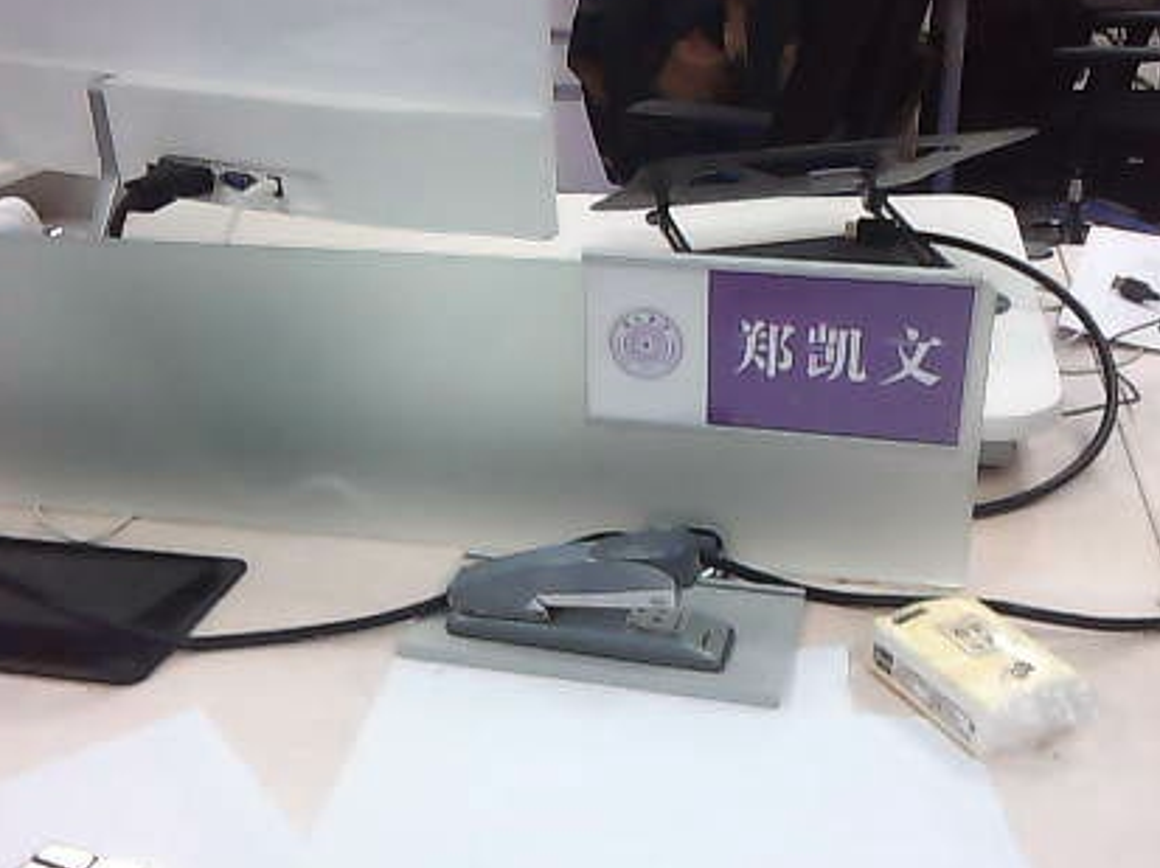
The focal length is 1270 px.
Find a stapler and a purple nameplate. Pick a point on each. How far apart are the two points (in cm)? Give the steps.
Stapler: at (599, 596), depth ≈ 58.3 cm
Purple nameplate: at (813, 352), depth ≈ 59.3 cm
Offset in the image plane ≈ 15.0 cm
Depth offset = 59.3 − 58.3 = 1.0 cm
Total distance = √(offset in the image plane² + depth offset²) = √(15.0² + 1.0²) = 15.0 cm
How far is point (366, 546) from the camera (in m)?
0.691
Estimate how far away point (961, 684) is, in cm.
52.7
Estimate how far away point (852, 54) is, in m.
1.559
